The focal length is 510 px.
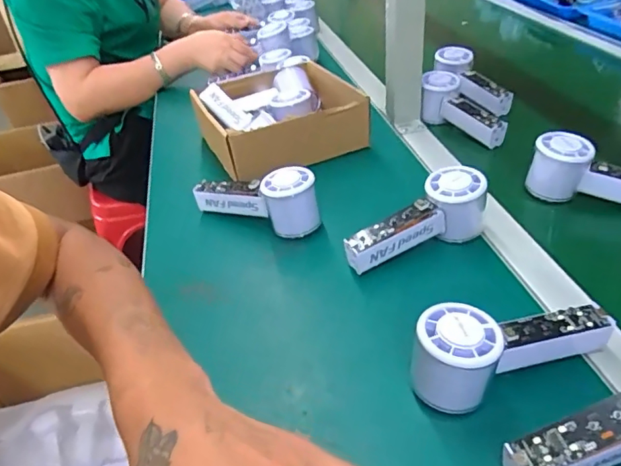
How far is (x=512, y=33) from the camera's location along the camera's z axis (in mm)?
1363

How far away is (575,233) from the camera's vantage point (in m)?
0.579

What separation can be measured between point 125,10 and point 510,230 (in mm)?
892

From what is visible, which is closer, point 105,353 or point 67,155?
point 105,353

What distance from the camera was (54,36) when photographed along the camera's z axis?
91.9cm

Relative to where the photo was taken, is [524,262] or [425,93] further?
[425,93]

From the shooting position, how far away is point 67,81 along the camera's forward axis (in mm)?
953

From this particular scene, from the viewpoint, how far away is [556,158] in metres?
0.540

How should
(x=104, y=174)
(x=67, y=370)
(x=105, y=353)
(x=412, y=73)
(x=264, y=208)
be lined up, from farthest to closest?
(x=104, y=174) > (x=67, y=370) > (x=412, y=73) > (x=264, y=208) > (x=105, y=353)

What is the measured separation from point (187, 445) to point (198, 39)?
85.4 cm

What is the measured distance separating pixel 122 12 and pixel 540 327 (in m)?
0.996

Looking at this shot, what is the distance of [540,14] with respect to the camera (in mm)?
1186

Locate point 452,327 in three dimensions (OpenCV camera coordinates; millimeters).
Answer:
(98, 65, 351)

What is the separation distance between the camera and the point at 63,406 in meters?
1.013

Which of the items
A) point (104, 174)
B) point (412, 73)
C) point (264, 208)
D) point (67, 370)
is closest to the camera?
point (264, 208)

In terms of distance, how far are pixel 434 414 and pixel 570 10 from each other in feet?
3.504

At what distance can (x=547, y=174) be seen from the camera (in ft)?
1.827

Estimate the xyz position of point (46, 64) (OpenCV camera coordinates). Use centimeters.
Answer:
(-49.6, -31.7, 94.4)

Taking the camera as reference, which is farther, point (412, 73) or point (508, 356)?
point (412, 73)

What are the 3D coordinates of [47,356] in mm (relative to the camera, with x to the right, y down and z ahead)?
(-555, 261, 1061)

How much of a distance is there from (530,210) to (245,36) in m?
0.728

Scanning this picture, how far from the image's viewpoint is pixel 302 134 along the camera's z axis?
2.161 feet

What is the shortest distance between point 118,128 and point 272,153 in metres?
0.628
